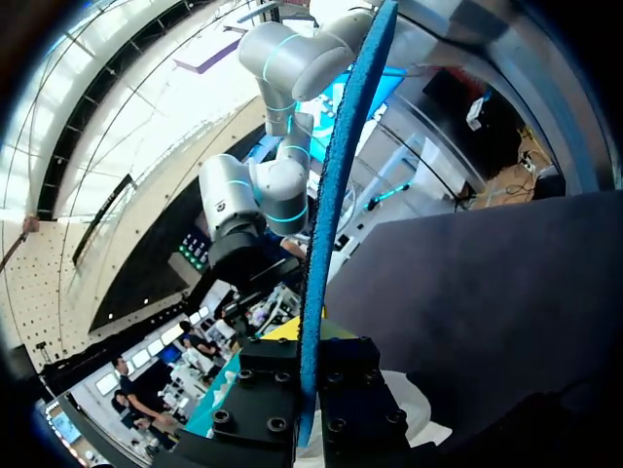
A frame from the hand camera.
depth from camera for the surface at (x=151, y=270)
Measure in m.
5.106 m
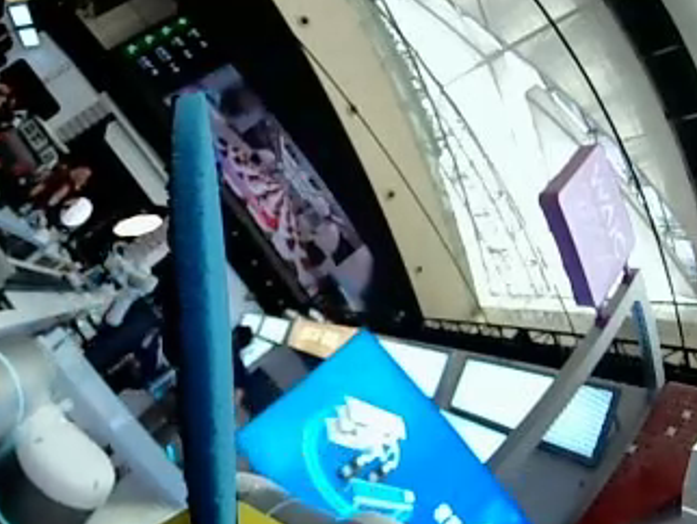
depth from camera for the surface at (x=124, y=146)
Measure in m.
5.595 m
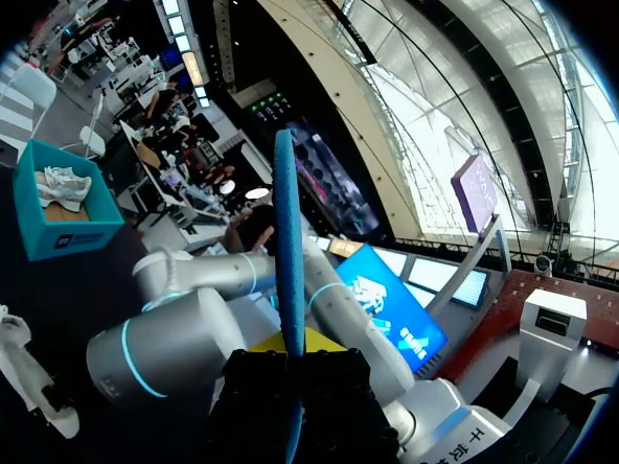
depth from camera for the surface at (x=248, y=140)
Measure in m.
5.884 m
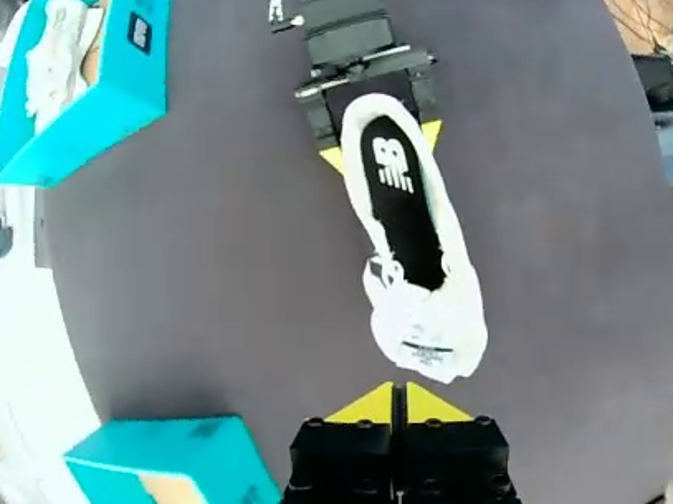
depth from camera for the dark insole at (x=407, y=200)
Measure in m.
0.330 m
